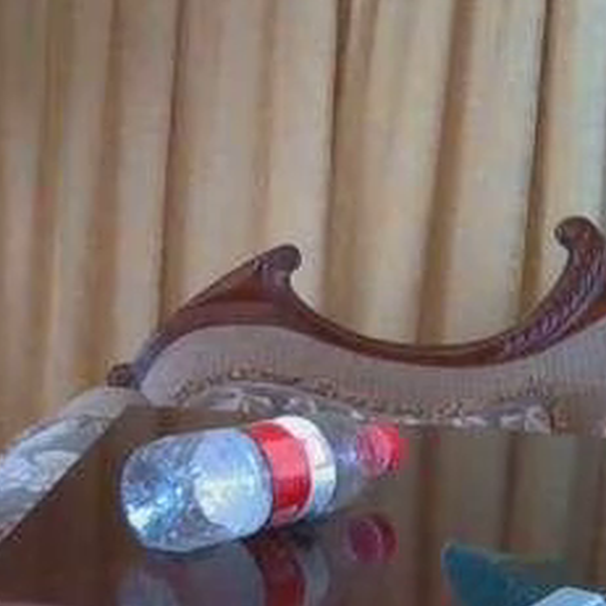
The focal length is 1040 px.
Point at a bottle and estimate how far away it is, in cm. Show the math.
Position in the image: (203, 489)
Edge pixels: (254, 424), (271, 525)
Apparent size = √((271 - 254)² + (525 - 424)²) = 102 px
True size ≈ 5.7 cm
Distance = focal length × true size / apparent size = 1040 × 5.7 / 102 = 58.1 cm
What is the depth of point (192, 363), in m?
2.011
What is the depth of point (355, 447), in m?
0.634
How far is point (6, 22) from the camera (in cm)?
259.3
